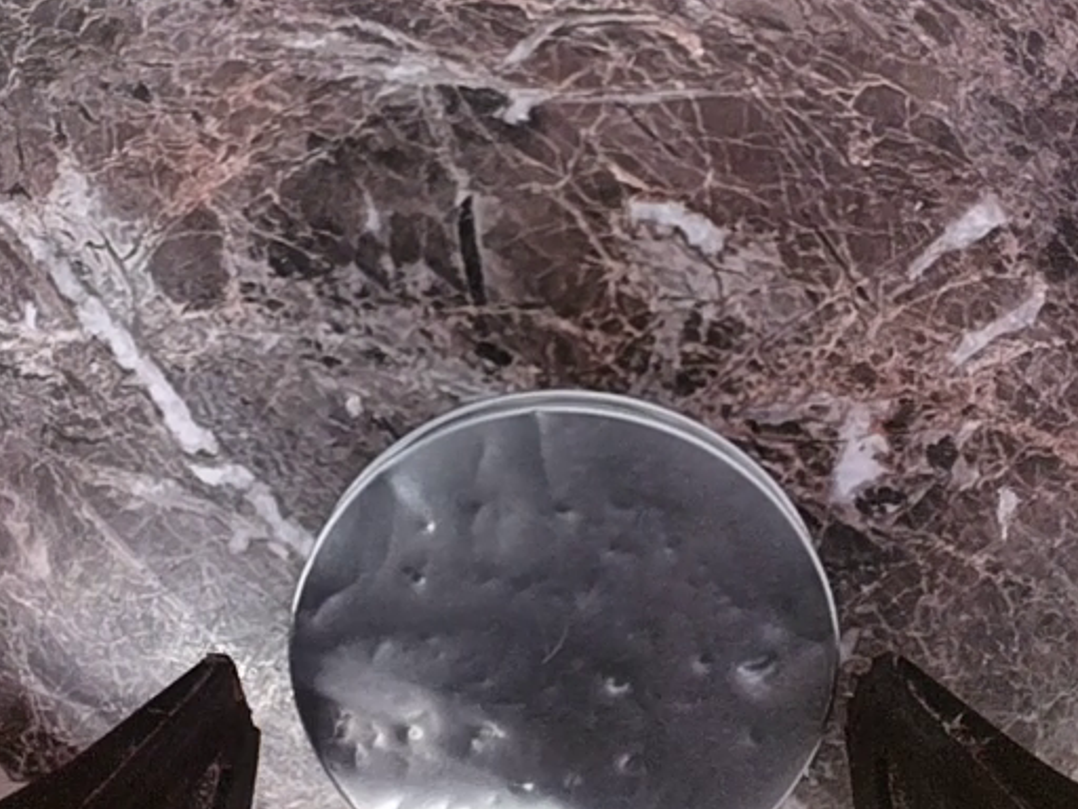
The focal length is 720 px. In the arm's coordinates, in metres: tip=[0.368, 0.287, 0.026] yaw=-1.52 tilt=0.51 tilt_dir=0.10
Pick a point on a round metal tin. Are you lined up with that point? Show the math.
Round metal tin: at (565, 639)
Going straight down, the gripper lands at: (551, 706)
Offset right in the picture ≈ 0.002 m
Offset up in the picture ≈ 0.012 m
Picture right, in the arm's axes = (cos(yaw), sin(yaw)) = (cos(-1.52), sin(-1.52)) = (0.051, -0.999)
Picture up, in the arm's axes = (-sin(yaw), cos(yaw)) = (0.999, 0.051)
Move = offset right · picture right + offset up · picture up = 0.002 · (0.051, -0.999) + 0.012 · (0.999, 0.051) = (0.012, -0.001) m
Goal = tip + move = (0.368, 0.287) + (0.012, -0.001) = (0.380, 0.286) m
Length of the move = √(0.012² + (-0.001)²) = 0.012 m
Lined up (within 0.02 m)? 0.012 < 0.02, so yes
